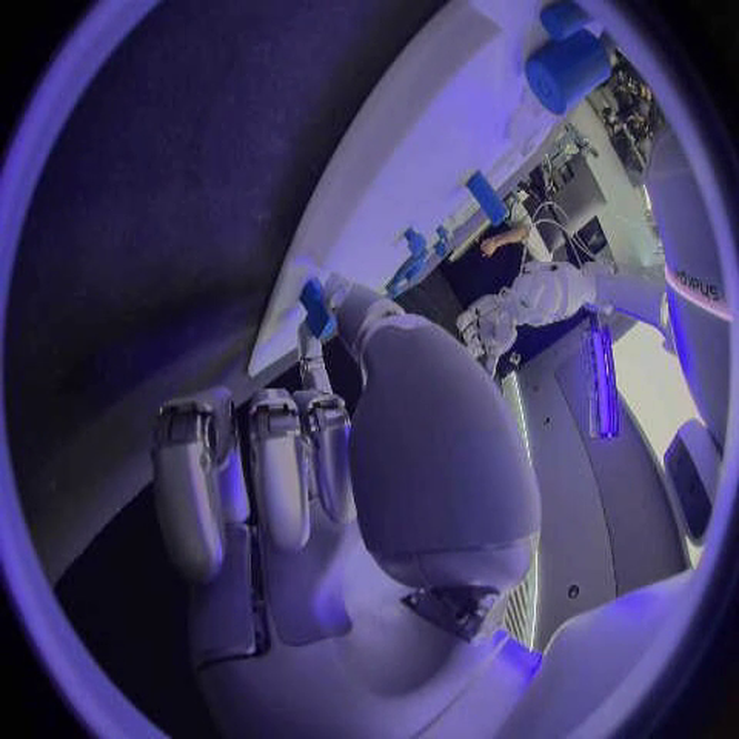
The spot at column 245, row 244 sits 72 mm from the camera.
The spot at column 200, row 307 is at a depth of 75 mm.
The vector from the spot at column 296, row 167 to the spot at column 200, row 307 has a length of 63 mm.
Between the spot at column 203, row 299 and the spot at column 259, row 168, the one more in the foreground is the spot at column 259, row 168.
